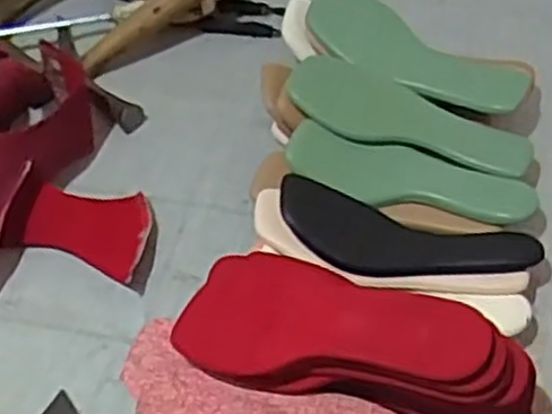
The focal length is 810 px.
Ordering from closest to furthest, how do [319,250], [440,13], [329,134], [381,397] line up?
1. [381,397]
2. [319,250]
3. [329,134]
4. [440,13]

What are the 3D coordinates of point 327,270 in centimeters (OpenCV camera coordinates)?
(4.4, 5.3, 67.6)

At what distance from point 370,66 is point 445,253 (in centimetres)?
21.9

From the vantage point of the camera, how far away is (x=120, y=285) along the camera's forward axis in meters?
0.749

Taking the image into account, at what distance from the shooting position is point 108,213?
0.787 meters

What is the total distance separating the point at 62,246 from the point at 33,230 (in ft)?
0.099

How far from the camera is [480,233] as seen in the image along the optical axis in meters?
0.721

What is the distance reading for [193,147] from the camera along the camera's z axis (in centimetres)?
82.6

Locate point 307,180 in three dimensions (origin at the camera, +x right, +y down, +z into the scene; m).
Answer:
(0.029, -0.024, 0.726)

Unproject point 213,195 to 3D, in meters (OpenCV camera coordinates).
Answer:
(-0.059, -0.011, 0.798)

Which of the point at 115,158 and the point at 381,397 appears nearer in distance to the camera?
the point at 381,397

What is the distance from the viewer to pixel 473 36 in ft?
3.302

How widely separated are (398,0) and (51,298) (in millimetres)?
571

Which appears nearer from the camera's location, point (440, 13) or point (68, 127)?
point (68, 127)

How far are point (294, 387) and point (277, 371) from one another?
33 mm

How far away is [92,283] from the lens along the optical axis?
759 mm

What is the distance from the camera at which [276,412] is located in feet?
1.994

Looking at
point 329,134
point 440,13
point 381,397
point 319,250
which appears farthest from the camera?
point 440,13

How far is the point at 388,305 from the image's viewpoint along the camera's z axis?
0.558 meters

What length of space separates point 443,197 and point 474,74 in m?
0.143

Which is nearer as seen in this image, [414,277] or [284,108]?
[414,277]

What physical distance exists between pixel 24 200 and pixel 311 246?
0.280 m

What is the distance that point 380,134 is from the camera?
76.7 cm
